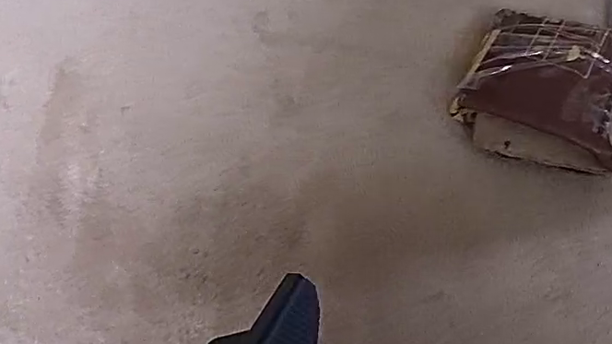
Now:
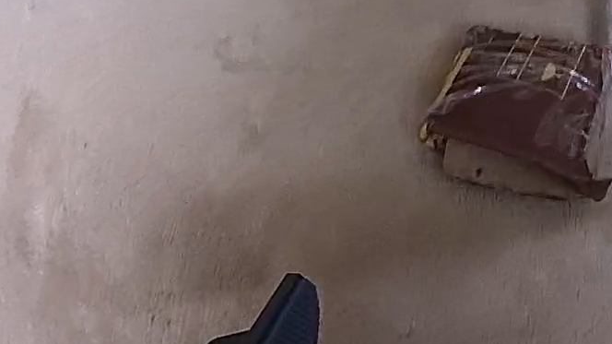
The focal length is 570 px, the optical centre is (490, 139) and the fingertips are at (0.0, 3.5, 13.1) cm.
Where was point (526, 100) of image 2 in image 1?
[552, 78]
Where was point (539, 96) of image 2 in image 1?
[564, 75]
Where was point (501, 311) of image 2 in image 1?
[526, 279]
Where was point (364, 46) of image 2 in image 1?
[396, 26]
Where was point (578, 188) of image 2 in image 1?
[601, 162]
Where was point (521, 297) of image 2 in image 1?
[545, 265]
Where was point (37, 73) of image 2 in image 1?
[72, 41]
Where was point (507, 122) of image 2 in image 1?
[534, 98]
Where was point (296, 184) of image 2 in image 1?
[329, 157]
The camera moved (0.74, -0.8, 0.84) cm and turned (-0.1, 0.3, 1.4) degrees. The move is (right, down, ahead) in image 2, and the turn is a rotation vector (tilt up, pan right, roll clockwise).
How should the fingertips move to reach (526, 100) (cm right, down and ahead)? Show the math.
Same point in image 1: (552, 78)
Lens distortion: small
Without the rotation = (552, 78) rotated by (0.1, -0.3, -1.4) degrees = (547, 76)
Disparity in y = 76 − 100 = -24 px
Pixels from centre = 76 − 139 = -63 px
Depth = (focal length × move down − pixels from centre × move ahead) ÷ disparity = (570 × (-0.8) − (-63) × 0.84) ÷ (-24) = (-456 − (-52.92)) ÷ (-24) = -403.08 ÷ (-24) = 16.8 cm
Right of the camera = (x − centre x) × depth ÷ focal length = (526 − 490) × 16.8 ÷ 570 = 1.1 cm
Down from the camera = (y − centre y) × depth ÷ focal length = (100 − 139) × 16.8 ÷ 570 = -1.1 cm
From the fingertips = (right, down, depth) − fingertips = (1.1, -1.1, 16.8) − (0.0, 3.5, 13.1) = (1.1, -4.6, 3.7) cm
Would closing now pinch that exact spot? no
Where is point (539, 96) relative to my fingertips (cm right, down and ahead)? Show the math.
Same point in image 1: (564, 75)
Lens distortion: small
Without the rotation = (564, 75) rotated by (0.1, -0.3, -1.4) degrees = (559, 72)
Disparity in y = 72 − 96 = -24 px
Pixels from centre = 72 − 139 = -67 px
Depth = (focal length × move down − pixels from centre × move ahead) ÷ disparity = (570 × (-0.8) − (-67) × 0.84) ÷ (-24) = (-456 − (-56.28)) ÷ (-24) = -399.72 ÷ (-24) = 16.7 cm
Right of the camera = (x − centre x) × depth ÷ focal length = (539 − 490) × 16.7 ÷ 570 = 1.4 cm
Down from the camera = (y − centre y) × depth ÷ focal length = (96 − 139) × 16.7 ÷ 570 = -1.3 cm
From the fingertips = (right, down, depth) − fingertips = (1.4, -1.3, 16.7) − (0.0, 3.5, 13.1) = (1.4, -4.8, 3.6) cm
Would closing now pinch that exact spot? no
